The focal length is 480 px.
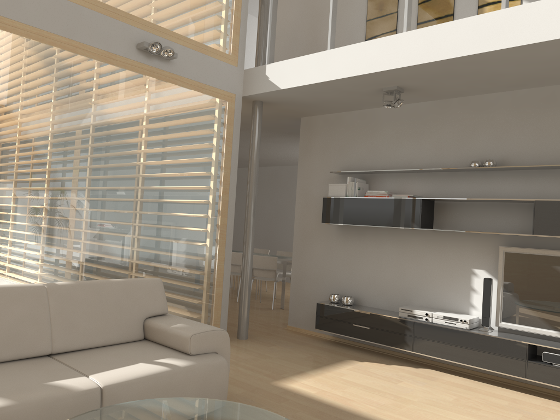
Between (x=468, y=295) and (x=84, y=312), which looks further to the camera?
(x=468, y=295)

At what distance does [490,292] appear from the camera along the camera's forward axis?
442cm

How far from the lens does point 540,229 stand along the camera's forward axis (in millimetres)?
4043

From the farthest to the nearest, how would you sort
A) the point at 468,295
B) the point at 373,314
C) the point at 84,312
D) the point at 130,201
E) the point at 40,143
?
1. the point at 373,314
2. the point at 468,295
3. the point at 130,201
4. the point at 40,143
5. the point at 84,312

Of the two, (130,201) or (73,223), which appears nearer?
(73,223)

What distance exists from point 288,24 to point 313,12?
1.39 ft

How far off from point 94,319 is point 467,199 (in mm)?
3308

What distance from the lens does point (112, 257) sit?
14.0 feet

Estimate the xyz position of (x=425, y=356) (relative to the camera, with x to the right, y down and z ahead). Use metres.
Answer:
(1.48, 1.49, 4.93)

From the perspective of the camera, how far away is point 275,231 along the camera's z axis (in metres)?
11.5

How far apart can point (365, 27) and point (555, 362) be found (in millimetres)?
3996

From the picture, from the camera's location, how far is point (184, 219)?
4.83 metres

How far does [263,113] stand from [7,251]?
3.47m

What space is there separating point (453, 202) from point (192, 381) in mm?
3161

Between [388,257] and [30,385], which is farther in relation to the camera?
[388,257]

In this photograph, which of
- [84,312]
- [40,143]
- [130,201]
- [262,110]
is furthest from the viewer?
[262,110]

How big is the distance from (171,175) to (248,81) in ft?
4.71

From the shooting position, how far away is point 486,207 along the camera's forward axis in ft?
15.2

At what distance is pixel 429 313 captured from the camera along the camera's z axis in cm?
466

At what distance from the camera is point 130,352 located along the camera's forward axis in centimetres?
312

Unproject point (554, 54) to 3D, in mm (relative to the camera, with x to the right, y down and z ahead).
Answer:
(2043, -1155, 3613)

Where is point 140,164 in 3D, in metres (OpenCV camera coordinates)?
(-1.28, -0.42, 4.44)

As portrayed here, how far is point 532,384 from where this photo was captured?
4.27 m
